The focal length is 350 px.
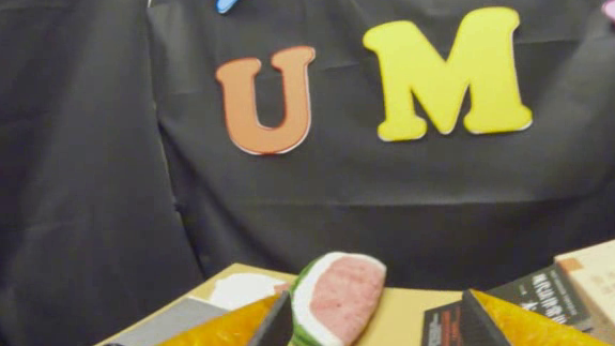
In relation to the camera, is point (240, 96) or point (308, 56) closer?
point (308, 56)

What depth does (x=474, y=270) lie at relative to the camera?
2.458 feet

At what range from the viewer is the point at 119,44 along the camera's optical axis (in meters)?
1.05

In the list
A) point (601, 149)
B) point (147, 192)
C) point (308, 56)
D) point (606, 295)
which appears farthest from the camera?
point (147, 192)

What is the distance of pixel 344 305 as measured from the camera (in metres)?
0.56

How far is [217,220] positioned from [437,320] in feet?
2.61

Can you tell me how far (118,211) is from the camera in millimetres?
1030

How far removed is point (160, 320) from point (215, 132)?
0.71 m

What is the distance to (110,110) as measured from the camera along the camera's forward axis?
1.04 m

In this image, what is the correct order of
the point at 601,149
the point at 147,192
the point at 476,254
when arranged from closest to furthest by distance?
the point at 601,149 → the point at 476,254 → the point at 147,192

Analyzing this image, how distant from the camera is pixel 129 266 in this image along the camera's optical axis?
3.359 feet

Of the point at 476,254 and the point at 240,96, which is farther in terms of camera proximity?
the point at 240,96

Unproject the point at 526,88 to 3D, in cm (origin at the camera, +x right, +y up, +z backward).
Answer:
(45.8, 20.2, -60.2)

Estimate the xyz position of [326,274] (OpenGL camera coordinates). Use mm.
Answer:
(28, -214, -610)

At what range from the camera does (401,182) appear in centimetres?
79.8

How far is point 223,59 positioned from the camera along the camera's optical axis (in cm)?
101.2

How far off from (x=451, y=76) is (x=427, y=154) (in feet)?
0.70

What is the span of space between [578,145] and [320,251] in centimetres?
72.9

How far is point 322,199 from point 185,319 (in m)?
0.52

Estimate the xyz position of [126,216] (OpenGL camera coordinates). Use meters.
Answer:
(-0.627, -0.181, -1.050)

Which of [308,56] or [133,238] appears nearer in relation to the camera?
[308,56]

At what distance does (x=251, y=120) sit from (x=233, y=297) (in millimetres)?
566

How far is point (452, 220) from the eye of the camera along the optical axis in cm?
74.7
